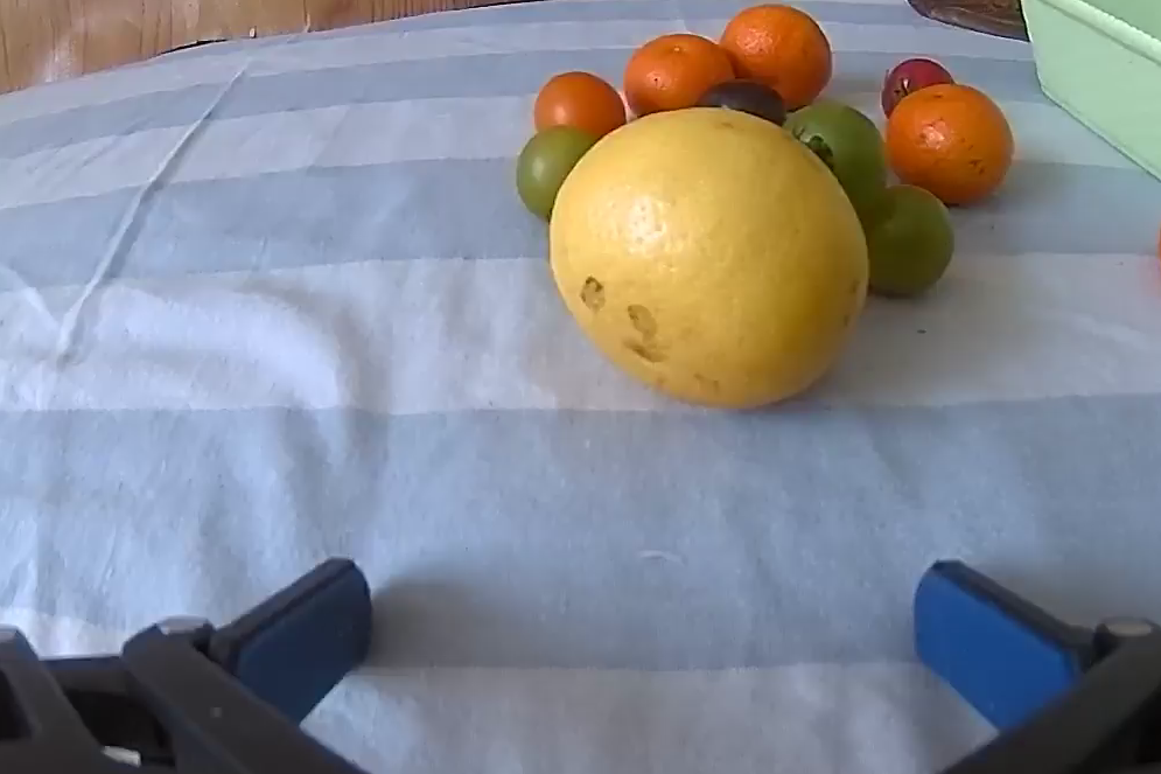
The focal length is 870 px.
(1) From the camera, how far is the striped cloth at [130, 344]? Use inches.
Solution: 8.2 inches.
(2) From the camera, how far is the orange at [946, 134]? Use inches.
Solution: 9.5 inches.
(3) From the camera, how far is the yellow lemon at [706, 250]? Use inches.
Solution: 6.0 inches.
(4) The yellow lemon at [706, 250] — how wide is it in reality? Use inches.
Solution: 2.4 inches.
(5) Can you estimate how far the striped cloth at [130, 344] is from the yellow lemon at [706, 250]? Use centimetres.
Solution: 16.5 centimetres.
